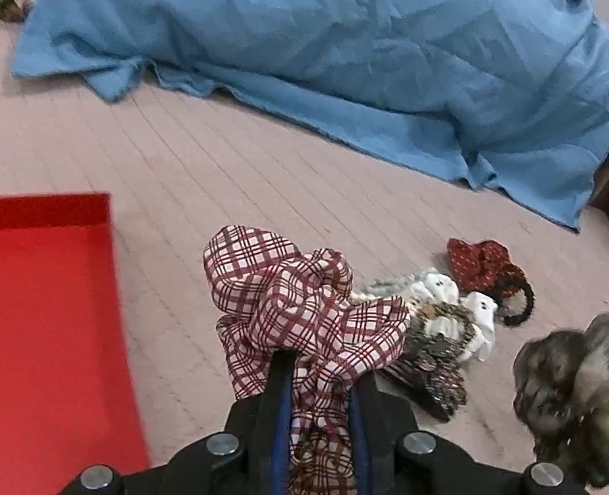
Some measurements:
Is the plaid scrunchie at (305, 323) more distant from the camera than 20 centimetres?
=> no
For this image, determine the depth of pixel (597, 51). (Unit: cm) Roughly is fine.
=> That's 55 centimetres.
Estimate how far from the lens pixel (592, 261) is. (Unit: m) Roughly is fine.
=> The camera is 0.55 metres from pixel (592, 261).
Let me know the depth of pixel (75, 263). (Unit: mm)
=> The depth is 276 millimetres.
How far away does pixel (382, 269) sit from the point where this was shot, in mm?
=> About 389 millimetres from the camera.
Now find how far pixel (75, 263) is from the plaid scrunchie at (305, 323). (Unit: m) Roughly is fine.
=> Just about 0.24 metres.
